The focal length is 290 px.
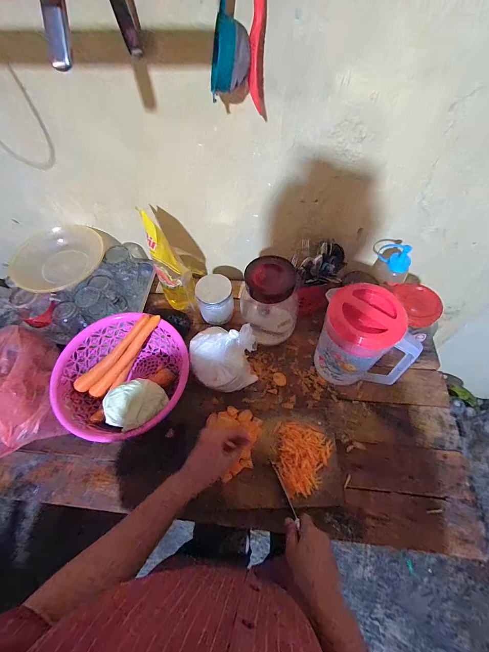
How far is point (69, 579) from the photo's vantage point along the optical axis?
0.36m

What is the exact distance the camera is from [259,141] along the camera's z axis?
1.754ft

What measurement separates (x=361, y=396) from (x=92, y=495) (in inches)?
23.32

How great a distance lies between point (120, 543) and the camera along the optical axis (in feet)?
1.33

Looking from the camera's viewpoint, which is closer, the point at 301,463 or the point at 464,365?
the point at 301,463

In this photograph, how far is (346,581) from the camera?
111.1 centimetres

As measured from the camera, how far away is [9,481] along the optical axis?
0.58 meters

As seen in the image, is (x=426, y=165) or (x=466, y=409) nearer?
(x=426, y=165)

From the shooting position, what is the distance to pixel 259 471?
22.73 inches

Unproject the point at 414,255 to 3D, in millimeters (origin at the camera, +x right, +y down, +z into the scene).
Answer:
(409, -171, 704)

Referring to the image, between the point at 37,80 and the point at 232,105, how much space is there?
35.0 centimetres

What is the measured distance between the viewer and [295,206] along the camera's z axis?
2.104 ft

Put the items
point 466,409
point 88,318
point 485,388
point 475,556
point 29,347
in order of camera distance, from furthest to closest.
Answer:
point 485,388 → point 466,409 → point 88,318 → point 29,347 → point 475,556

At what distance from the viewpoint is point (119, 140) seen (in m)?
0.59

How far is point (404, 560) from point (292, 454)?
989 mm

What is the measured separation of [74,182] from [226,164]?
372 mm

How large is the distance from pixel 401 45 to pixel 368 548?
1.49 m

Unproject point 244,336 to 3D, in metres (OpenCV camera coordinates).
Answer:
(0.000, 0.018, 0.507)

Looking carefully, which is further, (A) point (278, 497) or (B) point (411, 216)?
(B) point (411, 216)

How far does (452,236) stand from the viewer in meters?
0.65

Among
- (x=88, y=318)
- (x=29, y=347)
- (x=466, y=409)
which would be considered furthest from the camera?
(x=466, y=409)

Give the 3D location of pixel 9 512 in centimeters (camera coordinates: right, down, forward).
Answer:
(-101.3, 80.3, 126.1)

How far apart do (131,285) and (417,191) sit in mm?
692
